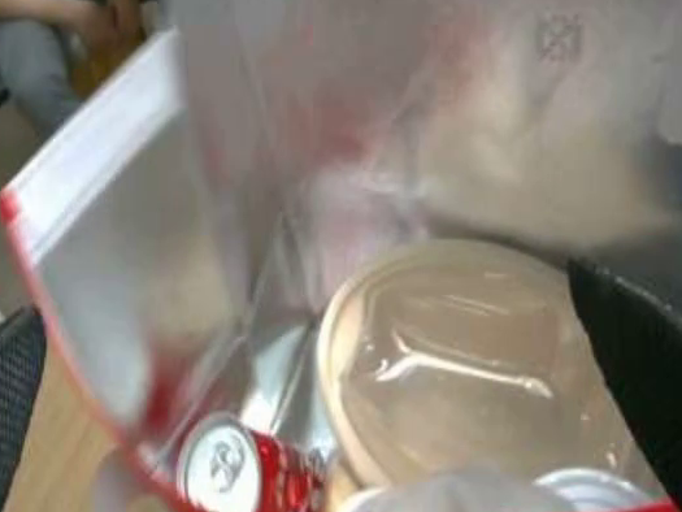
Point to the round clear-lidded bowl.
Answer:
[460, 365]

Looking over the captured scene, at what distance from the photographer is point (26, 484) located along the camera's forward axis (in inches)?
20.60

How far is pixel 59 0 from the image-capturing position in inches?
59.82

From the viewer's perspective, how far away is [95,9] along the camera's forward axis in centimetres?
157.4

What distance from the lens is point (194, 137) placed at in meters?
0.39

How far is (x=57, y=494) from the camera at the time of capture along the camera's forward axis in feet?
1.66

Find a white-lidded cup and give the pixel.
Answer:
(589, 491)

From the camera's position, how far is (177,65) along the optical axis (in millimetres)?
375

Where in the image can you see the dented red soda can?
[250,473]
